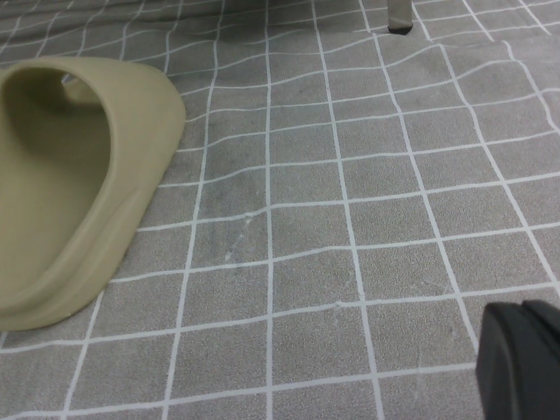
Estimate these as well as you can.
camera distance the spot at [396, 317] minus the spot at [510, 392] (centimetres) ... 17.2
camera distance the rack leg at [398, 18] minus the spot at [441, 132] (centimetres) ... 11.6
camera distance the spot at [389, 225] minus the spot at [375, 379] (centimetres) ... 6.6
camera distance the spot at [171, 264] minus the spot at [242, 331] (centimetres) ... 4.4
dist the rack leg at [398, 18] to the spot at [510, 392] (centimetres) ... 43.9
